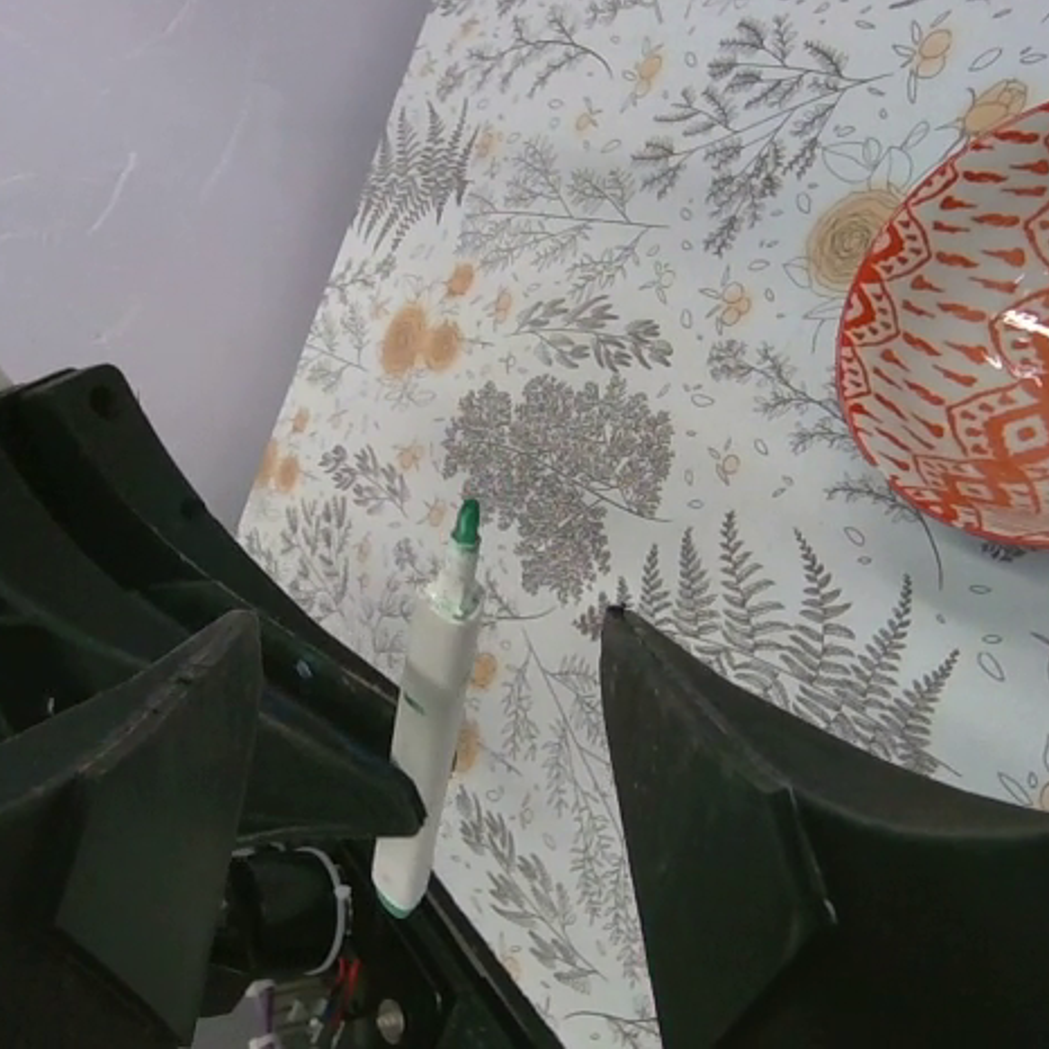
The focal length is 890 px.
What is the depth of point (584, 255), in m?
0.430
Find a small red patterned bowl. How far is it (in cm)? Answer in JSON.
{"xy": [996, 379], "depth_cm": 26.4}
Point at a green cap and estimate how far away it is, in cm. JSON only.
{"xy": [467, 530], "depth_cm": 14.6}
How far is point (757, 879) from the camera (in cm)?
7.5
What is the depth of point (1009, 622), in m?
0.263
